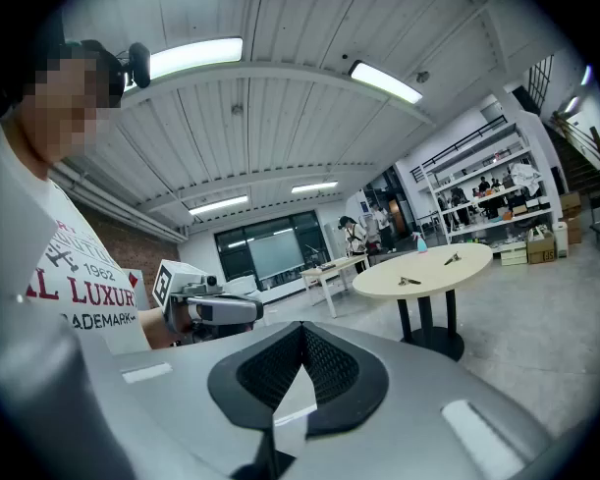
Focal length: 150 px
Q: From the camera, how far is point (300, 354), in metres? A rough figure will do.
A: 0.1 meters.
Q: Quick one: point (407, 143) nearer the lens than point (375, 200)?
A: Yes.
Q: What's the depth of point (345, 154) in this frame, in metres? A rough figure will do.
A: 2.9 meters.
Q: What's the depth to point (198, 161), in metres? A rough figure will do.
A: 1.8 meters.
Q: what is distance of point (210, 134) to the camera
Measure in metres. A rough figure will do.
A: 1.5 meters.
Q: Using depth, how far is point (183, 258) from point (345, 154), in metres? A rough figure will do.
A: 5.0 meters.
Q: How far is point (183, 258) from me, looking through this camera, in metres? A rough figure will do.
A: 3.7 meters.
Q: Distance of point (375, 200) relative to point (198, 161), in metres? A rough figure will do.
A: 5.5 meters.
